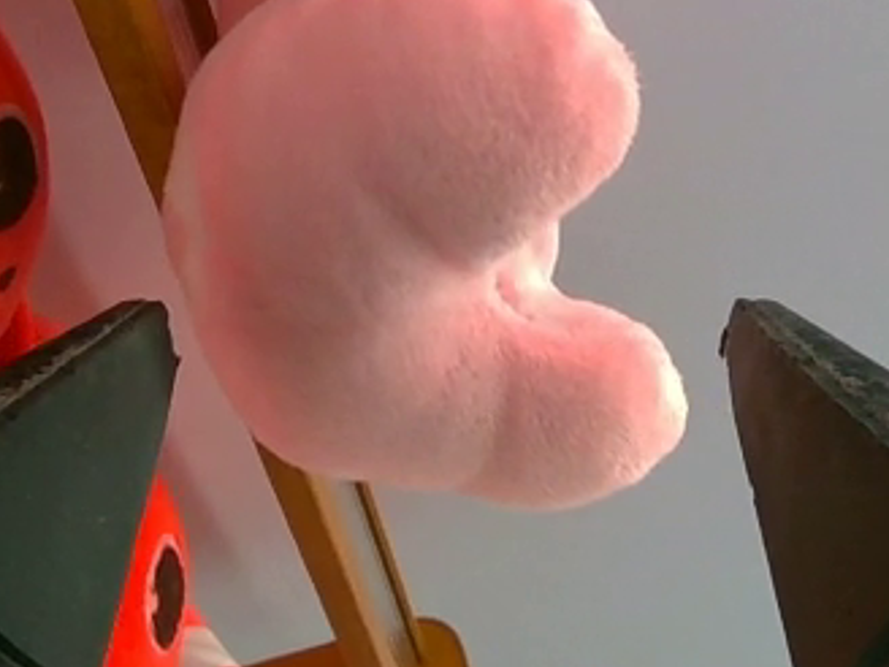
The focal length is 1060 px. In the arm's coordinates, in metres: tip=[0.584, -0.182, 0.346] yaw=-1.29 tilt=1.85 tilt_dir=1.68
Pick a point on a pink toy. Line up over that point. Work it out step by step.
Pink toy: at (413, 96)
Where the gripper would land: (436, 326)
Offset right in the picture ≈ -0.021 m
Offset up in the picture ≈ -0.024 m (measured parallel to the ground, though from here the point appears above the landing spot)
Picture right, in the arm's axes = (cos(yaw), sin(yaw)) = (cos(-1.29), sin(-1.29)) = (0.277, -0.961)
Picture up, in the arm's axes = (-sin(yaw), cos(yaw)) = (0.961, 0.277)
Move = offset right * picture right + offset up * picture up = -0.021 * (0.277, -0.961) + (-0.024) * (0.961, 0.277) = (-0.029, 0.014) m
New position = tip + move = (0.584, -0.182) + (-0.029, 0.014) = (0.555, -0.168) m
Length of the move = sqrt((-0.029)^2 + 0.014^2) = 0.032 m
Lined up already (within 0.02 m)? 0.032 >= 0.02, so no
